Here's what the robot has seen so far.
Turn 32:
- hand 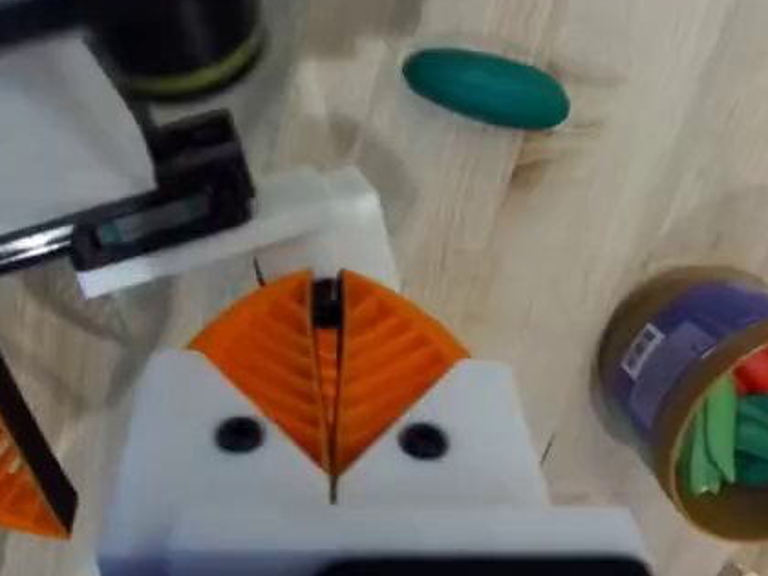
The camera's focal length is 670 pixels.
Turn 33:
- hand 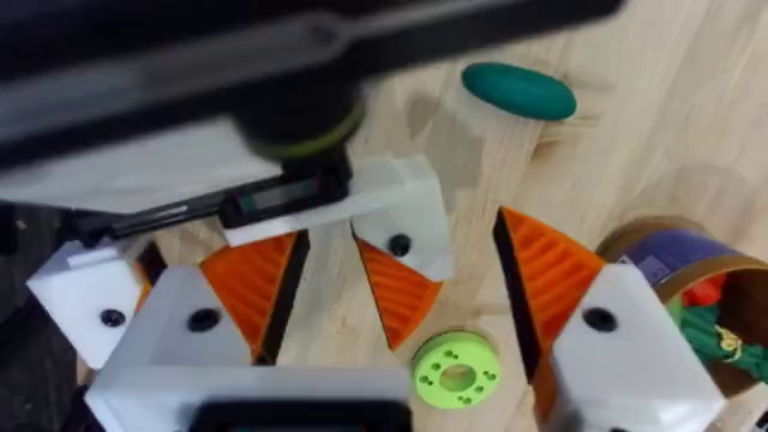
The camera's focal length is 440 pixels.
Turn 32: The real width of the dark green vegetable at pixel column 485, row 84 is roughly 3.4 cm.
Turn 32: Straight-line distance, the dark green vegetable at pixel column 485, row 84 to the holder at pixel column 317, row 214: 19.0 cm.
